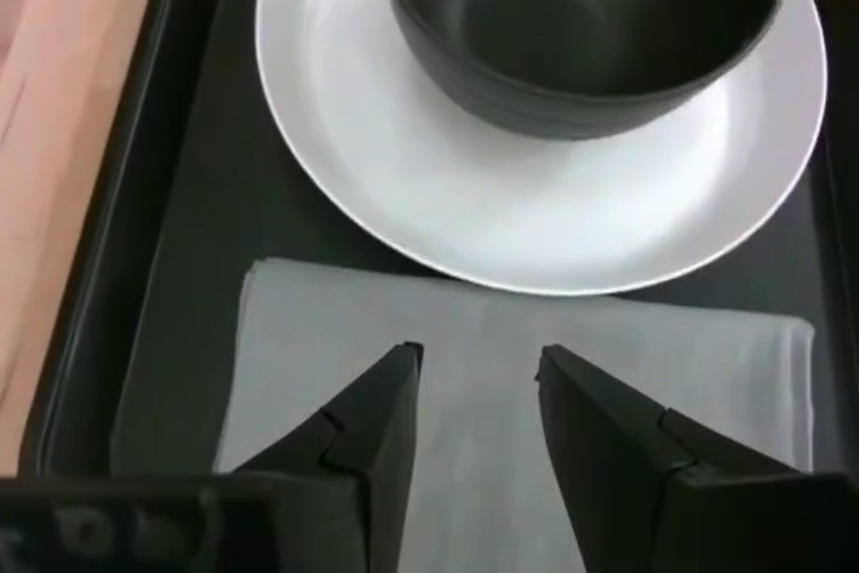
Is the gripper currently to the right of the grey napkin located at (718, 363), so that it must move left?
Nope.

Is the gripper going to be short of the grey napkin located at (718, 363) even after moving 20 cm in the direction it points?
Nope.

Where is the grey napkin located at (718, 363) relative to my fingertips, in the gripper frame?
10.9 cm right, then 5.4 cm down, then 9.9 cm forward.

